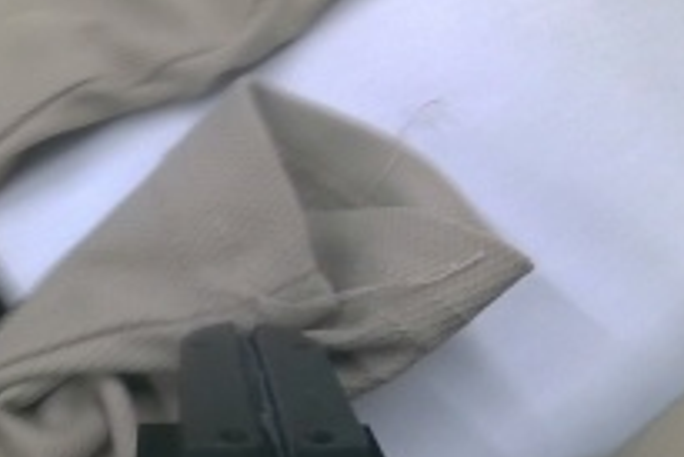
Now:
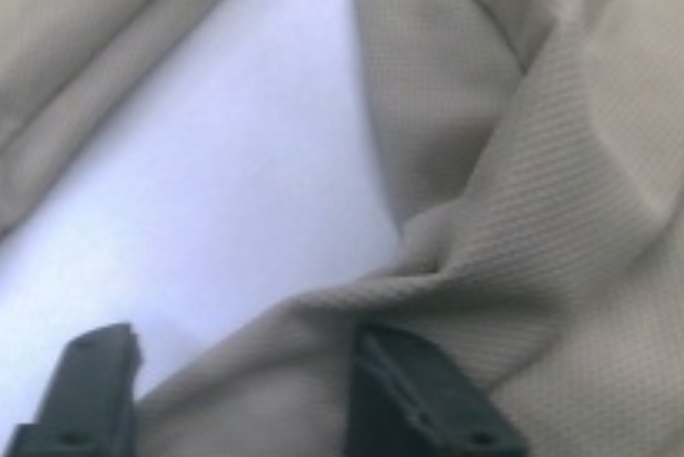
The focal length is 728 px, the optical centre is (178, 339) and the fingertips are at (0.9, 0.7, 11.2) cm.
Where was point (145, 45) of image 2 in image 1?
out of view
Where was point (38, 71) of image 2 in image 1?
out of view
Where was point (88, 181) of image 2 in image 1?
[360, 9]
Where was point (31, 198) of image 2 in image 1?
[307, 18]
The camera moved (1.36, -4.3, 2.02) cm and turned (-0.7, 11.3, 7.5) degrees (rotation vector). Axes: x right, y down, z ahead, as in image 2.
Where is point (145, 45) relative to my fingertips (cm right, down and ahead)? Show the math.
In image 1: out of view, so can't triangulate
Estimated depth ≈ 14.0 cm
Right of the camera = (x − centre x) × depth / focal length = (145 − 178) × 14.0 / 728 = -0.6 cm
Down from the camera = (y − centre y) × depth / focal length = (45 − 339) × 14.0 / 728 = -5.7 cm
From the fingertips = (right, down, depth) − fingertips = (-0.6, -5.7, 14.0) − (0.9, 0.7, 11.2) = (-1.5, -6.4, 2.8) cm
Would closing now pinch that exact spot? no
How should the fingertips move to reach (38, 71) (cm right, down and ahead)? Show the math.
In image 1: out of view, so can't triangulate
Estimated depth ≈ 12.9 cm
Right of the camera = (x − centre x) × depth / focal length = (38 − 178) × 12.9 / 728 = -2.5 cm
Down from the camera = (y − centre y) × depth / focal length = (71 − 339) × 12.9 / 728 = -4.7 cm
From the fingertips = (right, down, depth) − fingertips = (-2.5, -4.7, 12.9) − (0.9, 0.7, 11.2) = (-3.4, -5.4, 1.7) cm
Would closing now pinch that exact spot? no
